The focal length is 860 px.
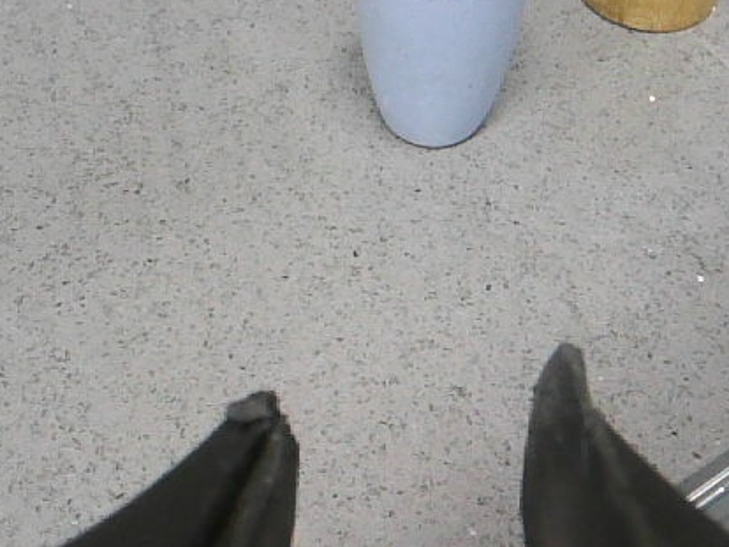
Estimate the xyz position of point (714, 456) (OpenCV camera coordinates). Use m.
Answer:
(0.139, 0.073, 0.338)

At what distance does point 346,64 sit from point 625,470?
393mm

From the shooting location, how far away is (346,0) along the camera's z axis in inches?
19.28

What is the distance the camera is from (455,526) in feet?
1.063

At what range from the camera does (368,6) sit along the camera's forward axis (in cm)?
35.8

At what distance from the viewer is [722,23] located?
47.3cm

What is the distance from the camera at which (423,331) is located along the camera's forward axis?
370mm

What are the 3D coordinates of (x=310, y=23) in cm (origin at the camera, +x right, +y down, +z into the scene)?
(-2.9, -13.8, 48.0)

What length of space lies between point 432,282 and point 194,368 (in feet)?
0.354

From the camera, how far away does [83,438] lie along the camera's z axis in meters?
0.348

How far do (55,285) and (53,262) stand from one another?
0.012 m

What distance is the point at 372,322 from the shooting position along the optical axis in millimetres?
373

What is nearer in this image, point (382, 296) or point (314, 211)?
point (382, 296)

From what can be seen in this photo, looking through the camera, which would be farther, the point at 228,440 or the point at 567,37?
the point at 567,37

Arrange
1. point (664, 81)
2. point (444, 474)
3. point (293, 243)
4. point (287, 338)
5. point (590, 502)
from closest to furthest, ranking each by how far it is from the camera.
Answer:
1. point (590, 502)
2. point (444, 474)
3. point (287, 338)
4. point (293, 243)
5. point (664, 81)

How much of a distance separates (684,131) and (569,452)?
1.192 ft

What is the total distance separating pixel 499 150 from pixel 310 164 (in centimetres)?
9.4

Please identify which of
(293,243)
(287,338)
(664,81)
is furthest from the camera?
(664,81)

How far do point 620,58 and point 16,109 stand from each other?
0.314m

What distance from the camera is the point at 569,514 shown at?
10.4 cm

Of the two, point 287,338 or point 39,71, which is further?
point 39,71

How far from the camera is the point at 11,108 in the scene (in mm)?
448

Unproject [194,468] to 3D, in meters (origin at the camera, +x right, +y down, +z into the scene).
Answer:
(-0.018, 0.021, 0.096)
